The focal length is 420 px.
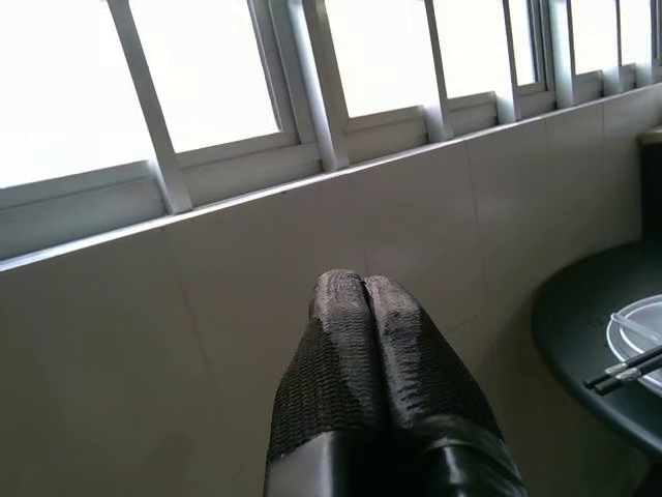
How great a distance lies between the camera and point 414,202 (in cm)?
49.1

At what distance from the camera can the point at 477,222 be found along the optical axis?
563 millimetres

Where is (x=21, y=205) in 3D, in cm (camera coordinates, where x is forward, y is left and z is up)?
(34.8, 26.2, 3.4)

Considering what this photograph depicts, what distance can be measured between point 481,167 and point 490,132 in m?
0.06

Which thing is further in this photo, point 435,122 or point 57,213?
point 435,122

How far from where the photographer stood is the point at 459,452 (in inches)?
2.18

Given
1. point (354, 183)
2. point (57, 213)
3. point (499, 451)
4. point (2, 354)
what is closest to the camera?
point (499, 451)

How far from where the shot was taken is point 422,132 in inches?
24.05

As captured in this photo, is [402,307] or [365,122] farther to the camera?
[365,122]

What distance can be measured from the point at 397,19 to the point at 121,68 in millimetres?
389

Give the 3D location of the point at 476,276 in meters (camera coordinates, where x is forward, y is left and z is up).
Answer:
(0.575, -0.196, -0.042)

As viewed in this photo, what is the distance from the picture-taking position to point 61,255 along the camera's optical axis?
0.966 feet

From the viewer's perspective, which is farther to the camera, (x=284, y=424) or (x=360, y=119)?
(x=360, y=119)

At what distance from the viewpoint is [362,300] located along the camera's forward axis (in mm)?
79

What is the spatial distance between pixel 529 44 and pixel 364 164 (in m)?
0.52

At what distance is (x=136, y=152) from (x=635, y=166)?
0.91m

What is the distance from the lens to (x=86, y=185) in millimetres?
374

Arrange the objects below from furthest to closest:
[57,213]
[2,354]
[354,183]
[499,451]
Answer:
[354,183] → [57,213] → [2,354] → [499,451]

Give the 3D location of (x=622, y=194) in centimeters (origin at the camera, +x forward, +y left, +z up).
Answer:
(81.9, -57.0, 10.3)

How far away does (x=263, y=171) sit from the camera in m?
0.47

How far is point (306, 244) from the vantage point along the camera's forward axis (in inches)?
16.16

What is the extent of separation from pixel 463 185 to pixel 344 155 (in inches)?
6.47

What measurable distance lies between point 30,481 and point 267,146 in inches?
14.32
